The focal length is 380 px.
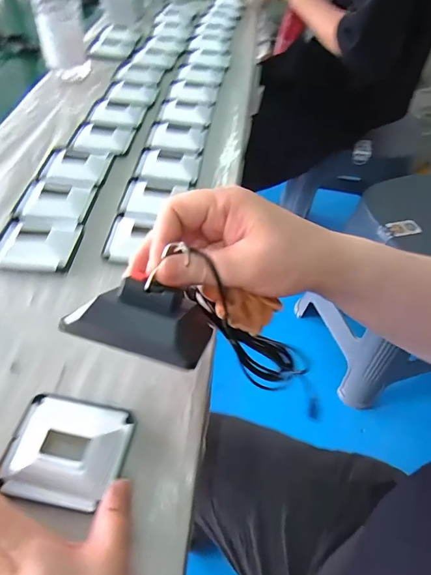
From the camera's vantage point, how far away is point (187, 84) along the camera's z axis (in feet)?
1.99

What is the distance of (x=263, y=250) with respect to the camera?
21.4 cm

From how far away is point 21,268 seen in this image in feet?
1.18

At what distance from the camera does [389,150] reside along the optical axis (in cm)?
106.4

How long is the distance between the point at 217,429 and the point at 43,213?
325 mm

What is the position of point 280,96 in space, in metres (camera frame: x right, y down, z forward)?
(0.241, -0.703, 1.405)

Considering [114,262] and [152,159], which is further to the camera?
[152,159]

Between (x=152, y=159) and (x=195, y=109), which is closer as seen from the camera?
(x=152, y=159)

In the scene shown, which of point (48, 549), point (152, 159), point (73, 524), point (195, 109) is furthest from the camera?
point (195, 109)

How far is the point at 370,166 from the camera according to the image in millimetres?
1082

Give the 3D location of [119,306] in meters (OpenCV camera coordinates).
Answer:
(-0.051, 0.010, 0.202)

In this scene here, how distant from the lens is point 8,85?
69.4 cm

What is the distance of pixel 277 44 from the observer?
178.6cm

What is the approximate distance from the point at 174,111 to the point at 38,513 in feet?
1.68

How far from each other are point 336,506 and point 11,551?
315mm

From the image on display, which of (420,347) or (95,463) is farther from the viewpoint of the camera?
(420,347)

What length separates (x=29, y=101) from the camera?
1.861ft

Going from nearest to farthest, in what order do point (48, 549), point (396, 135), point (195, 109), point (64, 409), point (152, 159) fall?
point (48, 549) → point (64, 409) → point (152, 159) → point (195, 109) → point (396, 135)

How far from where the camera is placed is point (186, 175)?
18.33 inches

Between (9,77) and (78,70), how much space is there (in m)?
0.17

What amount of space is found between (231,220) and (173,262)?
4.2 cm

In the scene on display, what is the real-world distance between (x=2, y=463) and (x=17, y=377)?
2.60 inches

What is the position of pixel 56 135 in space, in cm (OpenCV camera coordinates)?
(-22.2, -21.2, 53.2)
